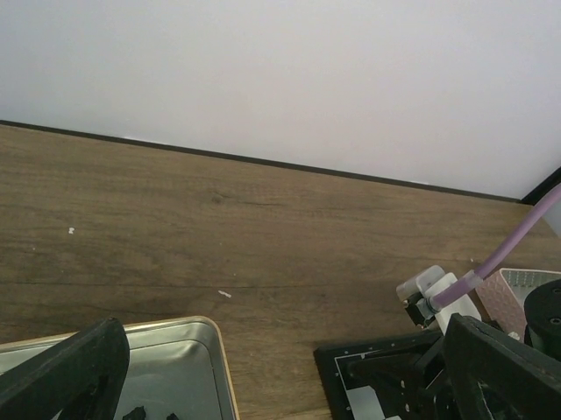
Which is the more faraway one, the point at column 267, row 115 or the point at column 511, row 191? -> point at column 511, row 191
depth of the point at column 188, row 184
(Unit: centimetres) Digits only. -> 48.0
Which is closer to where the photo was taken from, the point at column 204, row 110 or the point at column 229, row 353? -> point at column 229, row 353
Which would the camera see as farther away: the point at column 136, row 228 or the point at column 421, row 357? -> point at column 136, row 228
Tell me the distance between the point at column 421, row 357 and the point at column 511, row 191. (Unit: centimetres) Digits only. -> 69.7
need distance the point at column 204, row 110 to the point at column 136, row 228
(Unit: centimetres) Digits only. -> 20.8
